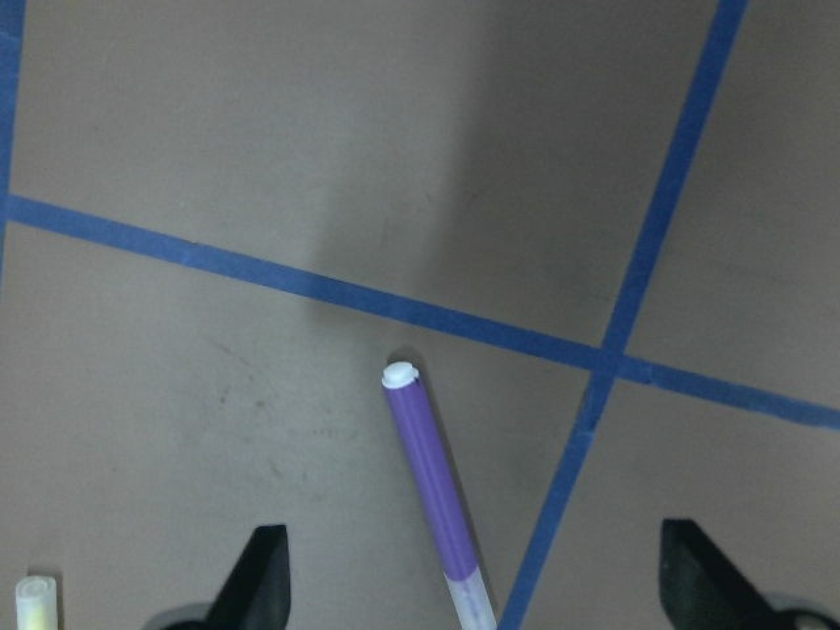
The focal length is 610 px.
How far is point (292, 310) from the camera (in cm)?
23.9
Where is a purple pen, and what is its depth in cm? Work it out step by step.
Location: (436, 499)
Edges: (421, 503), (460, 490)
Apparent size = √((460 − 421)² + (503 − 490)²) = 41 px
Real size ≈ 1.7 cm
Depth = focal length × real size ÷ apparent size = 610 × 1.7 ÷ 41 = 25.3 cm
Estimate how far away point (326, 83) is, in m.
0.22
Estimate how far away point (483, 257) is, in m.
0.23
